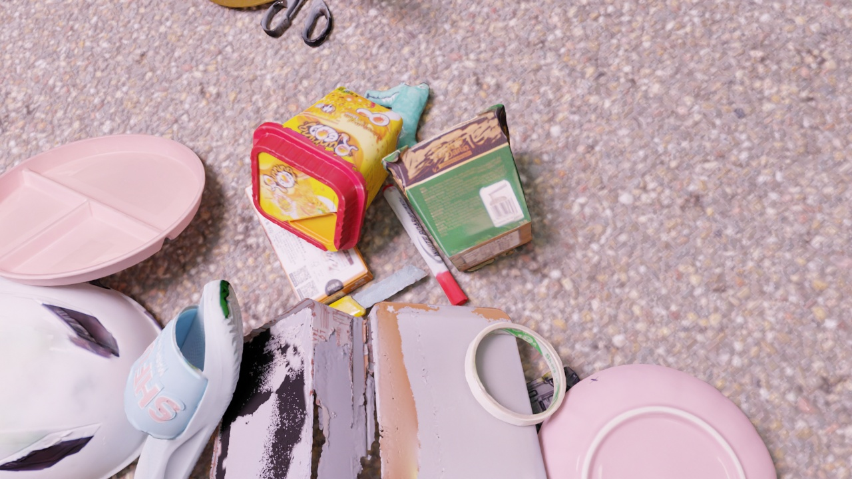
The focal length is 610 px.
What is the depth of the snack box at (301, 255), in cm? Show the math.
Opposite edges: (254, 205), (300, 300)
Real size: about 10.8 cm
Size in the image = sqrt((300 - 254)^2 + (300 - 205)^2) = 106 px
Distance from the camera = focal length * real size / size in the image = 610 * 10.8 / 106 = 62.2 cm
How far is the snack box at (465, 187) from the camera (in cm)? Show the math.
Opposite edges: (444, 130), (501, 255)
Real size: about 12.5 cm
Size in the image = sqrt((501 - 444)^2 + (255 - 130)^2) = 137 px
Distance from the camera = focal length * real size / size in the image = 610 * 12.5 / 137 = 55.7 cm
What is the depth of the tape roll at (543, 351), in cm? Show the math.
Opposite edges: (515, 323), (515, 425)
Real size: about 8.3 cm
Size in the image = 425 - 323 = 102 px
Distance from the camera = focal length * real size / size in the image = 610 * 8.3 / 102 = 49.6 cm
